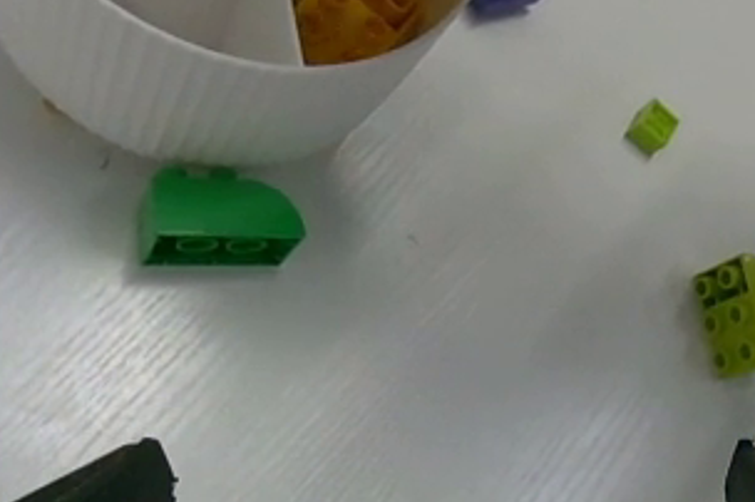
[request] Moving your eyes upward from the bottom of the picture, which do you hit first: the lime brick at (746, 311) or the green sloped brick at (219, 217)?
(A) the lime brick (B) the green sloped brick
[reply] A
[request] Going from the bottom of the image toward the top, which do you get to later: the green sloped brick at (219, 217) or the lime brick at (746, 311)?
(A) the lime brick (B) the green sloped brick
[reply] B
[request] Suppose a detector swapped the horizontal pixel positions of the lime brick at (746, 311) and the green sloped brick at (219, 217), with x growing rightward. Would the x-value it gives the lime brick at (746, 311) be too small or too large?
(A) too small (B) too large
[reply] A
